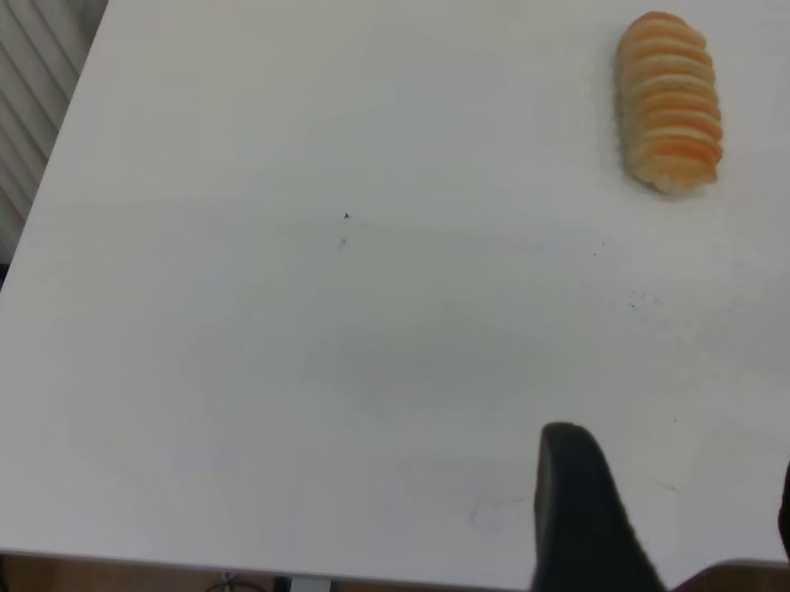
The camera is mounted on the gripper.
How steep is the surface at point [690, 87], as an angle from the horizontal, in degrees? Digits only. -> 12
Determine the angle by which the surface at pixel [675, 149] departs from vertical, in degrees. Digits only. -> 73
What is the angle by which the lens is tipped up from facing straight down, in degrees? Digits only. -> 28
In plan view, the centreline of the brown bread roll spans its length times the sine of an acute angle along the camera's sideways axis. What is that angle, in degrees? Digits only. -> 6
